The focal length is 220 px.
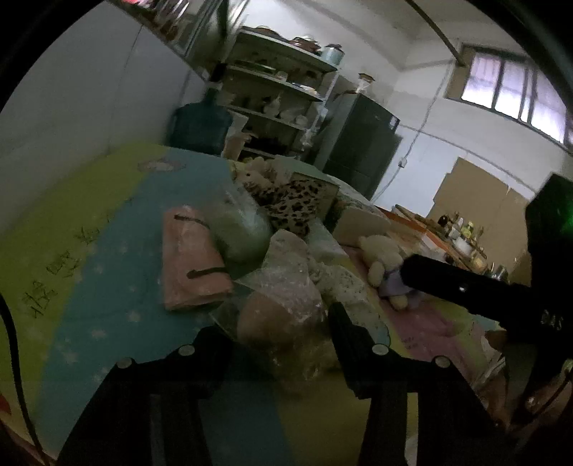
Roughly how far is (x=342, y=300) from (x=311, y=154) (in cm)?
227.1

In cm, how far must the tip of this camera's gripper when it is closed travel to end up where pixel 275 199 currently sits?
11.4

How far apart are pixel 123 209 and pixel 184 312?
0.140m

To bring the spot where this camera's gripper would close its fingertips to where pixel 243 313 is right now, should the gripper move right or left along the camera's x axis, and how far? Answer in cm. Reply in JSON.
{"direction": "left", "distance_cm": 1.8}

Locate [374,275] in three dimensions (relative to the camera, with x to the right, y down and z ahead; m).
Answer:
(0.096, 0.027, 0.221)

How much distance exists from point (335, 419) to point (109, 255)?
0.188 meters

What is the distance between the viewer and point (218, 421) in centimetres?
7.6

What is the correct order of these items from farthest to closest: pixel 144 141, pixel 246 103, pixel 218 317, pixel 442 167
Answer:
pixel 246 103, pixel 442 167, pixel 144 141, pixel 218 317

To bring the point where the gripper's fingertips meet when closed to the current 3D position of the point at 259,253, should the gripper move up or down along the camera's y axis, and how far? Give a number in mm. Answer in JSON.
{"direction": "up", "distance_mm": 32}

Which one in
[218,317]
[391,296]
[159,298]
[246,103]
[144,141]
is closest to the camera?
[218,317]

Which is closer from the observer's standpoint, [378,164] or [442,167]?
[442,167]

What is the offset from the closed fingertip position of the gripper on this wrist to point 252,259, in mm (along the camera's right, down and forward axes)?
(-25, -28, 42)

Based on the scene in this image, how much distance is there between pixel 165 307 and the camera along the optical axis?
0.119 metres

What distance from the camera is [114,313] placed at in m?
0.097

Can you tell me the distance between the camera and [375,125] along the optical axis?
1.702 metres

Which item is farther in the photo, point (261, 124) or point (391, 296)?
point (261, 124)

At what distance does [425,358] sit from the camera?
0.158 meters

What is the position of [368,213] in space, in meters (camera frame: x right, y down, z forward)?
(0.107, -0.047, 0.264)

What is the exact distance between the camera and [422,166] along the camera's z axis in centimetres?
168.8

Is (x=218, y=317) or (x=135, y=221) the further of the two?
(x=135, y=221)

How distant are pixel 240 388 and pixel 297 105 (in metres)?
2.320

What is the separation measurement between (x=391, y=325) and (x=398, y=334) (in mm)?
12

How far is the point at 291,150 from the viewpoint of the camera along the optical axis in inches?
80.62

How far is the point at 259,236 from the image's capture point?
158 millimetres

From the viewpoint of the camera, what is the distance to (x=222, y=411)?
81 millimetres

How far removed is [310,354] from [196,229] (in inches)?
4.63

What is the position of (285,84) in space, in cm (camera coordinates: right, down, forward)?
(0.5, -145.3, 153.3)
